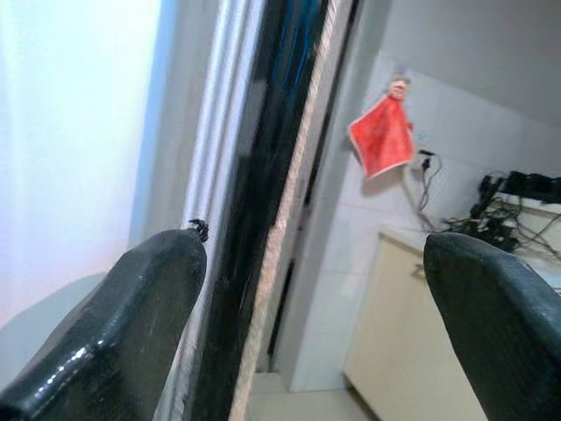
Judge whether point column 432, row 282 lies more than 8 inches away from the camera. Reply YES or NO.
NO
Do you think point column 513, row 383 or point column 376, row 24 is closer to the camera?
point column 513, row 383
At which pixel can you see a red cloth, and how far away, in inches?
column 382, row 136, 37.5 inches
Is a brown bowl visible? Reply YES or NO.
NO
